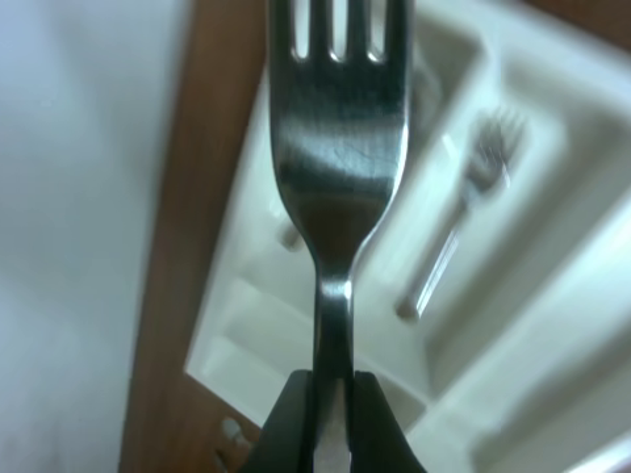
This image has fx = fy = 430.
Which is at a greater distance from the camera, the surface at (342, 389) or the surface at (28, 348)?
the surface at (28, 348)
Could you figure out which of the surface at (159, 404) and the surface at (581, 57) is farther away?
the surface at (159, 404)
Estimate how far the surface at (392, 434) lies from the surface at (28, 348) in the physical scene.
around 0.496 meters
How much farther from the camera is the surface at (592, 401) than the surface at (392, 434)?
around 0.239 meters
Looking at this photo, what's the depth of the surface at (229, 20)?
around 0.335 meters
